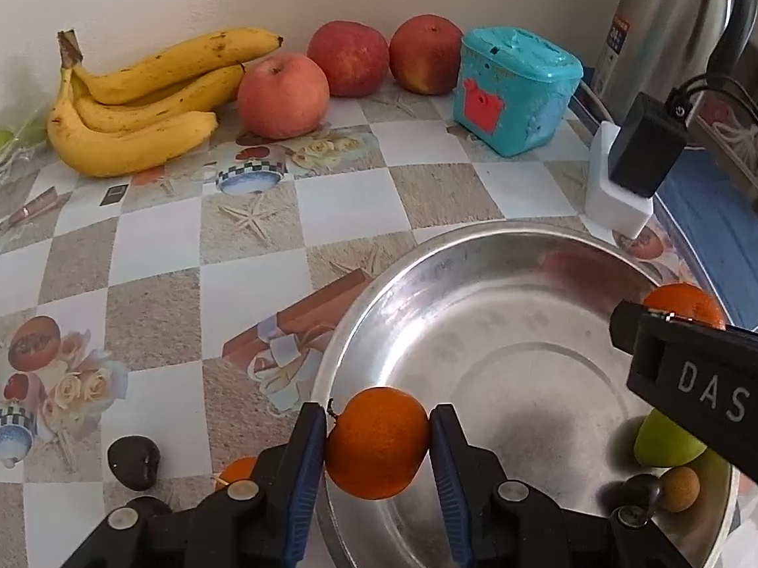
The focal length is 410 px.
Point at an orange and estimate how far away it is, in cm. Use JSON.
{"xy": [378, 442], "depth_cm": 11.0}
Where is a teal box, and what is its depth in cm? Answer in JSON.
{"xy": [517, 83], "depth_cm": 23.9}
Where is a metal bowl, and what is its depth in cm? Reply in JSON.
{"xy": [488, 320], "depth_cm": 22.0}
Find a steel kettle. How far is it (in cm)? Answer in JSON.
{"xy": [656, 29], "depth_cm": 24.8}
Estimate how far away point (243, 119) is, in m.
0.28
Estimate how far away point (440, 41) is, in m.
0.30
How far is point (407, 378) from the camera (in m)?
0.20
